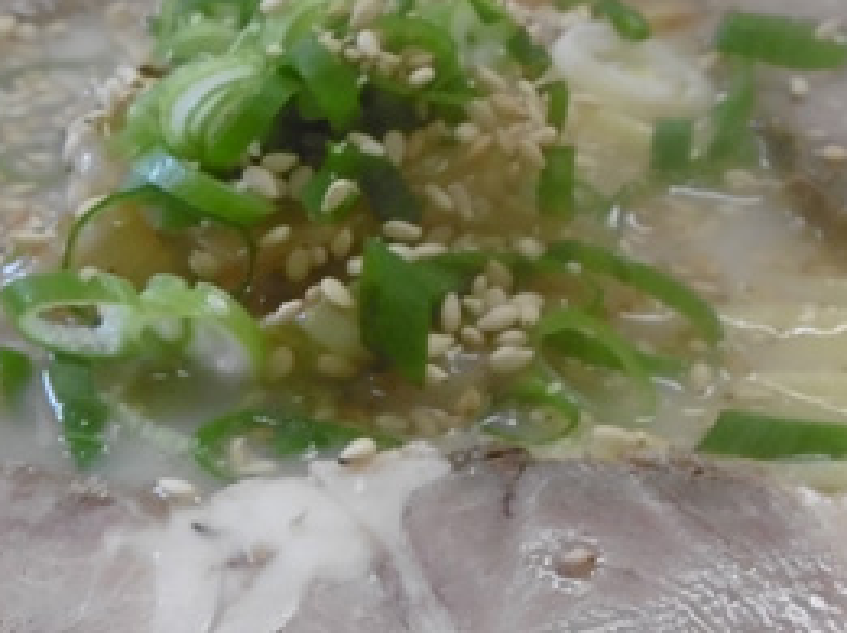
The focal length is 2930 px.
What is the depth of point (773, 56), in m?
0.264
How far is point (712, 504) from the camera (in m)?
0.207
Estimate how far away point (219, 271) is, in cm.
22.5
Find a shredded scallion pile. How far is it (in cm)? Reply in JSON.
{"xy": [368, 209], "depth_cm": 22.8}
